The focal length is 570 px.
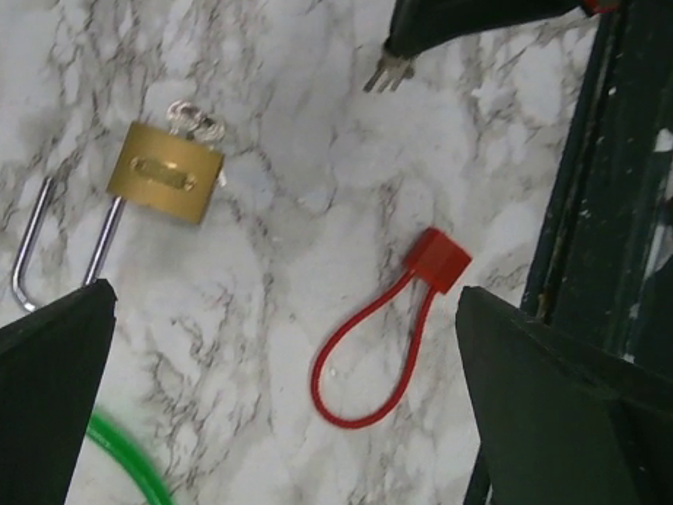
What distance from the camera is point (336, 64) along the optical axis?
36.1 centimetres

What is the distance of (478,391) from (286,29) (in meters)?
0.28

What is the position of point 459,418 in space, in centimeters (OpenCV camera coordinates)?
(8.2, 11.1, 39.3)

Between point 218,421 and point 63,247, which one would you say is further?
point 218,421

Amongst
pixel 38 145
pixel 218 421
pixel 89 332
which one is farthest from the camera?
pixel 218 421

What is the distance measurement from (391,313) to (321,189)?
3.66 inches

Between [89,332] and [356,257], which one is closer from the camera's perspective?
[89,332]

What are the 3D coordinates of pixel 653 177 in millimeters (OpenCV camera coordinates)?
(228, -54, 419)

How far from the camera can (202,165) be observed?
329 mm

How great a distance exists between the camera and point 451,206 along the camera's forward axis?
1.258 feet

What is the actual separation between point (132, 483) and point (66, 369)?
263 mm

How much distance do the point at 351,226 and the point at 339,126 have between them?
0.07 meters

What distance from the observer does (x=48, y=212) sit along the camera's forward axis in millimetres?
326

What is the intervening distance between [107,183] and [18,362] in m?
0.25

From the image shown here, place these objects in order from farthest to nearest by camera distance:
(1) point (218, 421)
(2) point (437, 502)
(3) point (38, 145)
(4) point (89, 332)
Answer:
1. (2) point (437, 502)
2. (1) point (218, 421)
3. (3) point (38, 145)
4. (4) point (89, 332)

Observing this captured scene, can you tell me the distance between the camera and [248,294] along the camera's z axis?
14.01 inches

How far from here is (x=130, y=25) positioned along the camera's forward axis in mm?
331

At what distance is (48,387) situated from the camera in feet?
0.36

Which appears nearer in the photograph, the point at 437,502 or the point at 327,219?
the point at 327,219

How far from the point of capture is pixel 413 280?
1.246 ft

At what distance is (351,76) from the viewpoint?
36.3 cm

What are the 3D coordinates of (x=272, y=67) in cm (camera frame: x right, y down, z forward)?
(-4.0, -11.5, 35.1)

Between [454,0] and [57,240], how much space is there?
0.828 feet
